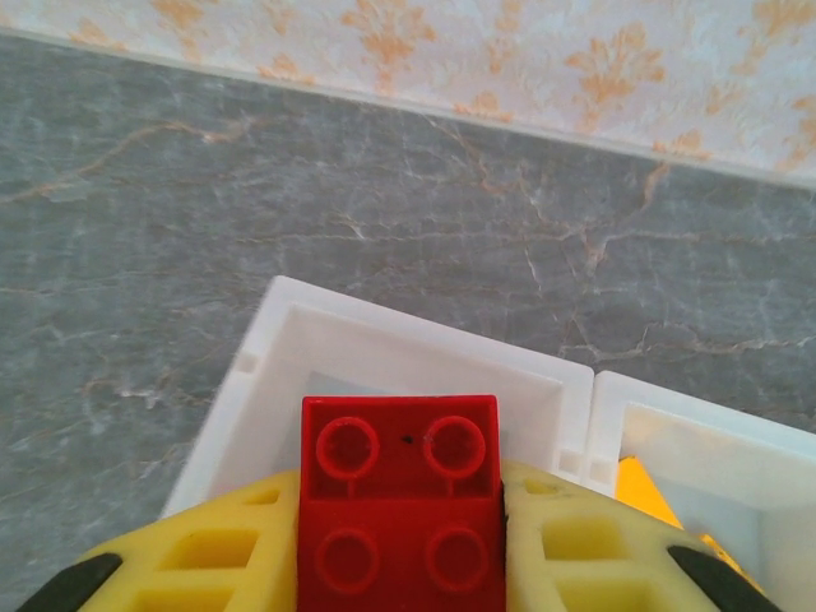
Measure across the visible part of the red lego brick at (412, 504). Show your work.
Actual span ≈ 3.0 cm
Edges: (300, 504), (502, 504)
Apparent span = 502 - 300 = 202 px
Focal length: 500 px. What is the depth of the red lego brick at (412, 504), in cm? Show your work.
Distance from the camera = focal length · actual span / apparent span = 500 · 3.0 / 202 = 7.4 cm
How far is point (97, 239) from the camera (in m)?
0.275
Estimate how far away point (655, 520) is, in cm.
6.8
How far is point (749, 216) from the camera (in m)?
0.311
